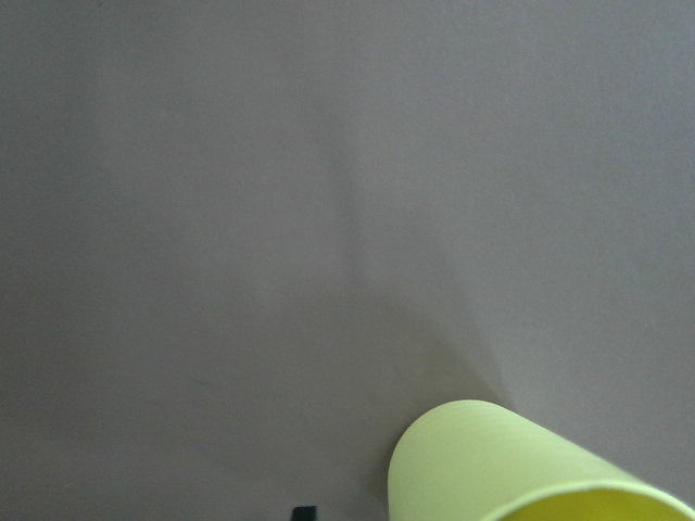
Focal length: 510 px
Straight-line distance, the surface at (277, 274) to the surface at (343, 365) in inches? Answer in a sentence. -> A string stretched from the surface at (277, 274) to the surface at (343, 365) would measure 1.6 in.
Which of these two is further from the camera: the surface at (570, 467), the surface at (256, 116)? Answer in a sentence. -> Seen from the camera, of the surface at (570, 467) and the surface at (256, 116) the further one is the surface at (256, 116).
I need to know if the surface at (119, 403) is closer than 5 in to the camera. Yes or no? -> no
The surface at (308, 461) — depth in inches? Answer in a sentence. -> Along the camera's viewing axis, the surface at (308, 461) is 7.3 in out.
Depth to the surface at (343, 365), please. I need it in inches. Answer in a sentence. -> Along the camera's viewing axis, the surface at (343, 365) is 7.2 in out.
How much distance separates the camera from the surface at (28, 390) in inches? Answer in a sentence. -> From the lens, the surface at (28, 390) is about 6.9 in away.
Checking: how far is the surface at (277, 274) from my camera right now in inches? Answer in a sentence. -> By my estimate, the surface at (277, 274) is 7.1 in from the camera.
